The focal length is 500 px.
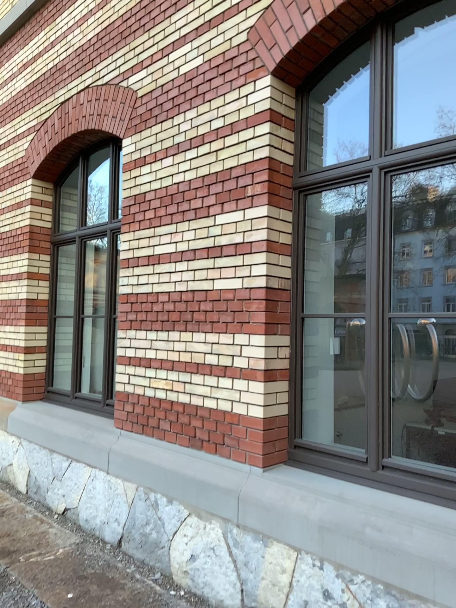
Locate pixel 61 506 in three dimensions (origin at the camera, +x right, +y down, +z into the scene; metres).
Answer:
(-1.42, 1.79, 4.32)

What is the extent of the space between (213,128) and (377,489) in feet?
7.88

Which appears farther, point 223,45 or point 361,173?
point 223,45

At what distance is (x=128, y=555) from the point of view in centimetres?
355

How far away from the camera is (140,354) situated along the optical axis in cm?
381

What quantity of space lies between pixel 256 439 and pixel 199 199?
5.27ft

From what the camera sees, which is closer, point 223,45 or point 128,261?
point 223,45

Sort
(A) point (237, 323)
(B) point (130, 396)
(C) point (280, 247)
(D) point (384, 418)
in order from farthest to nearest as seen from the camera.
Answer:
(B) point (130, 396)
(A) point (237, 323)
(C) point (280, 247)
(D) point (384, 418)

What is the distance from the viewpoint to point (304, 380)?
3.31m

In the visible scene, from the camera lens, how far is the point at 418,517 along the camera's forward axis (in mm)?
2242

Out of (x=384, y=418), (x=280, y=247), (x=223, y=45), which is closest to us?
(x=384, y=418)

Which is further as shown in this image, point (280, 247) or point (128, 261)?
point (128, 261)

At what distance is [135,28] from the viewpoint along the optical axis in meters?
4.14

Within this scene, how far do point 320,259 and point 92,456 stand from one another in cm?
236

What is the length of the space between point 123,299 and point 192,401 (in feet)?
3.71

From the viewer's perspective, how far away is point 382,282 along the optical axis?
2.69 metres

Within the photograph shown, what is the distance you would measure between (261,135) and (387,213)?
2.97ft

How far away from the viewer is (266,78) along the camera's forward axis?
10.0 feet

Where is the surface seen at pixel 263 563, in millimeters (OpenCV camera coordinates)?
(198, 1436, 2725)

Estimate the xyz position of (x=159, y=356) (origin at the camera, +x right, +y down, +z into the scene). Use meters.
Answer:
(-0.49, 0.43, 3.64)

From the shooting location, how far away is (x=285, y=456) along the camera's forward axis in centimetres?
299

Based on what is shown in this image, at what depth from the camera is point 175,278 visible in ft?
11.7

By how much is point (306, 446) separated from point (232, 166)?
1.80 m
